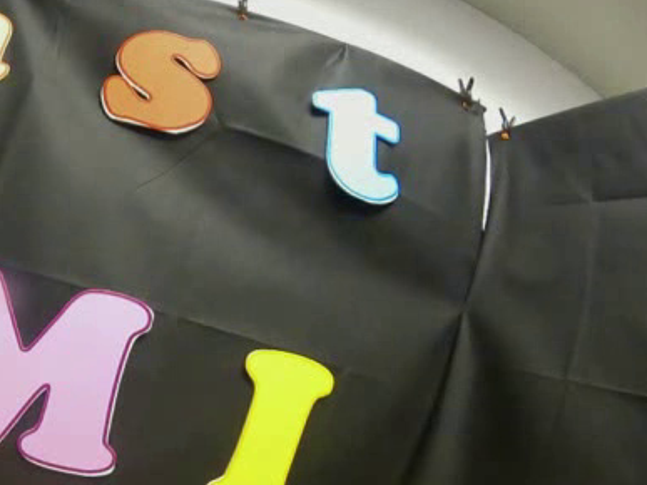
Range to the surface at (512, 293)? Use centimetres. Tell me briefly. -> In camera coordinates, the surface at (512, 293) has a depth of 106.0 centimetres.
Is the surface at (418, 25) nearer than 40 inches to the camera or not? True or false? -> False
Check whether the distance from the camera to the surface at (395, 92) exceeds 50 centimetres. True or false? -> True
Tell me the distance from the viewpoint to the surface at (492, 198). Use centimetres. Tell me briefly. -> From the viewpoint of this photo, the surface at (492, 198) is 119.9 centimetres away.
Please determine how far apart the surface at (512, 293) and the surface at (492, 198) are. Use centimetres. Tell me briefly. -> From the surface at (512, 293) to the surface at (492, 198) it is 25.6 centimetres.
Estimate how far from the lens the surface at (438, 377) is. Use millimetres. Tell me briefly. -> From the lens, the surface at (438, 377) is about 1006 millimetres away.
